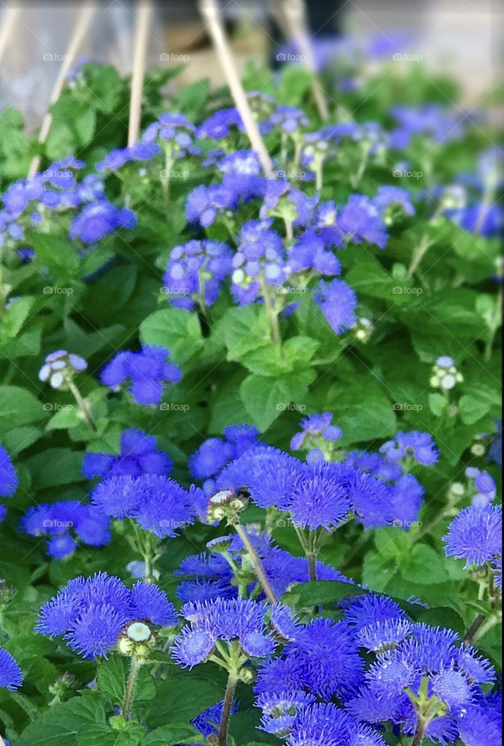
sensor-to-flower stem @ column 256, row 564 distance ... 49.1cm.
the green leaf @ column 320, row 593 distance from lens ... 49.3cm.
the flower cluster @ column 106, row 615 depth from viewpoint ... 47.1cm.
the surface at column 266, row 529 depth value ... 53.6cm.
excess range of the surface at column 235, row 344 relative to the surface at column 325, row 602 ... 13.1cm.
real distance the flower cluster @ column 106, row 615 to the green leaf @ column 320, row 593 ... 8.7cm.
